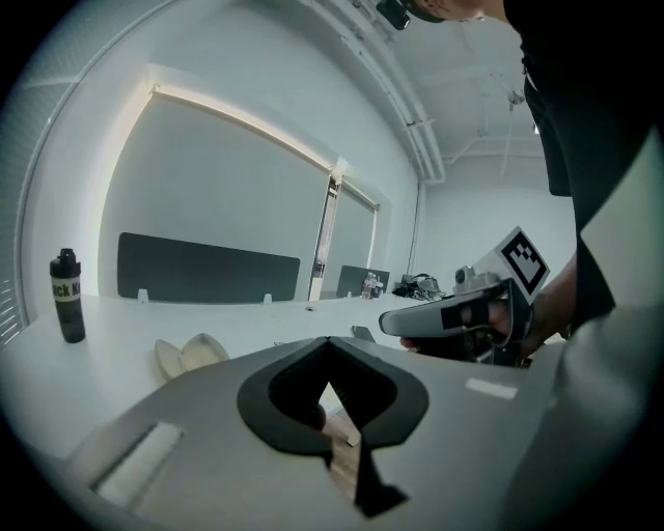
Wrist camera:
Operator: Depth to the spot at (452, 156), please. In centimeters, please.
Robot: Looks like 220.9cm.
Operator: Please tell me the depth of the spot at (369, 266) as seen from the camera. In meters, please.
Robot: Roughly 1.789m from the viewpoint.
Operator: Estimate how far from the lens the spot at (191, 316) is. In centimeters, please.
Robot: Its depth is about 42.4cm.
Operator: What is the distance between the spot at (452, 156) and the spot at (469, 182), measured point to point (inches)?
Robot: They're about 23.3in apart.
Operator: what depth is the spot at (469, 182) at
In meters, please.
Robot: It's 2.204m away.
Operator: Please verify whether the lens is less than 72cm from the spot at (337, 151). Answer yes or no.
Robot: No
